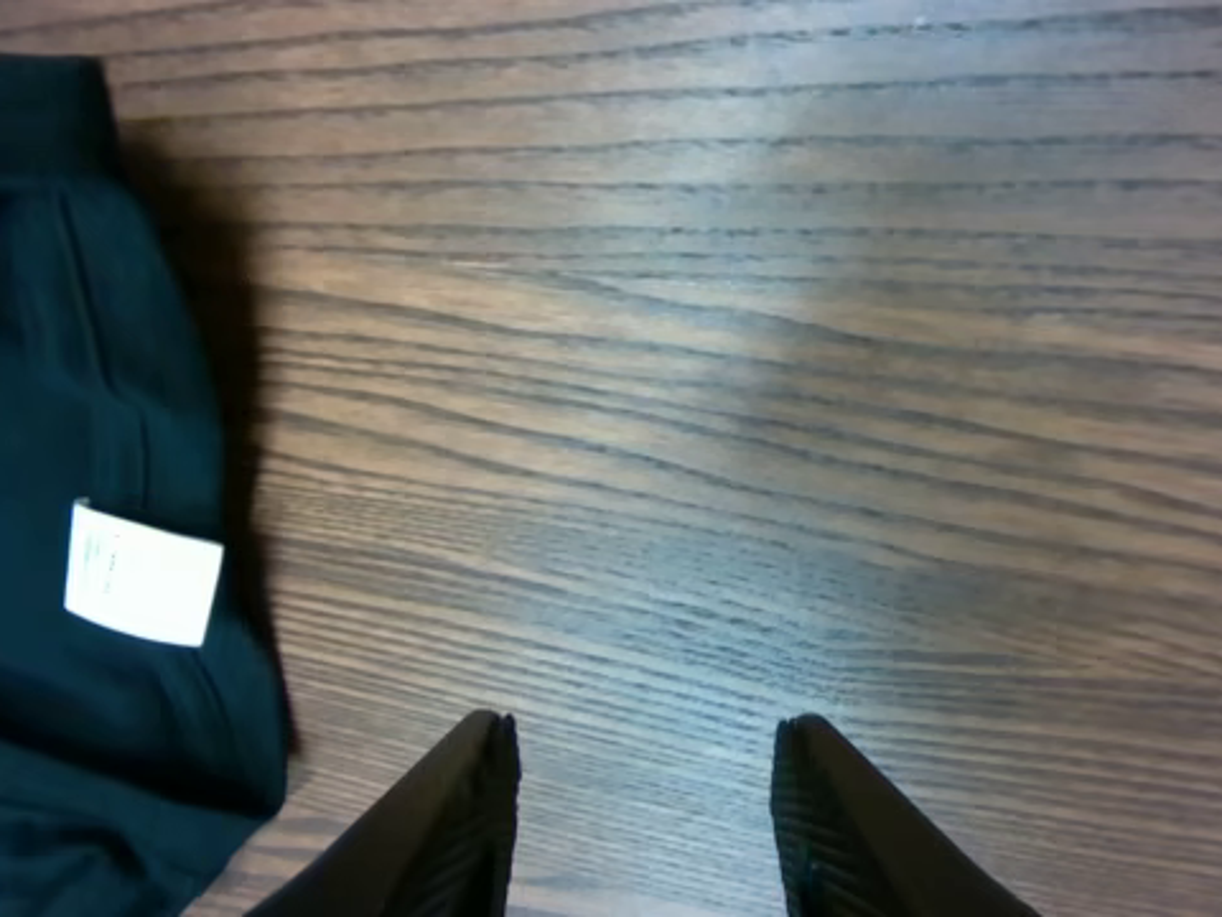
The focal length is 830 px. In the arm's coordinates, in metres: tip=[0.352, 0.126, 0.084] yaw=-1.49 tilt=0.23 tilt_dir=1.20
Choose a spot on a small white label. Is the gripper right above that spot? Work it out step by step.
Small white label: at (143, 571)
Spot straight below the gripper: (730, 482)
Error right in the picture ≈ -0.151 m
Error up in the picture ≈ -0.034 m
Picture right, in the arm's axes = (cos(yaw), sin(yaw)) = (cos(-1.49), sin(-1.49)) = (0.081, -0.997)
Picture up, in the arm's axes = (-sin(yaw), cos(yaw)) = (0.997, 0.081)
Move = error right · picture right + error up · picture up = -0.151 · (0.081, -0.997) + (-0.034) · (0.997, 0.081) = (-0.046, 0.148) m
Goal = tip + move = (0.352, 0.126) + (-0.046, 0.148) = (0.306, 0.274) m
Length of the move = √((-0.046)² + 0.148²) = 0.155 m
Lined up (within 0.02 m)? 0.155 ≥ 0.02, so no
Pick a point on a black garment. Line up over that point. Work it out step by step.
Black garment: at (64, 750)
Spot straight below the gripper: (730, 482)
Error right in the picture ≈ -0.203 m
Error up in the picture ≈ -0.104 m
Picture right, in the arm's axes = (cos(yaw), sin(yaw)) = (cos(-1.49), sin(-1.49)) = (0.081, -0.997)
Picture up, in the arm's axes = (-sin(yaw), cos(yaw)) = (0.997, 0.081)
Move = error right · picture right + error up · picture up = -0.203 · (0.081, -0.997) + (-0.104) · (0.997, 0.081) = (-0.120, 0.194) m
Goal = tip + move = (0.352, 0.126) + (-0.120, 0.194) = (0.232, 0.320) m
Length of the move = √((-0.120)² + 0.194²) = 0.228 m
Lined up before the move (within 0.02 m)? 0.228 ≥ 0.02, so no
